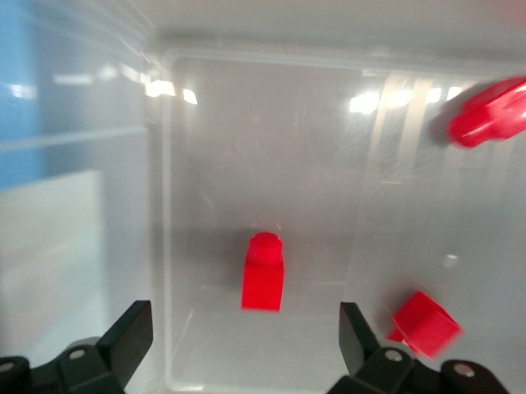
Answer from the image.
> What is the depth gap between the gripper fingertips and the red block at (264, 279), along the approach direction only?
About 7.8 centimetres.
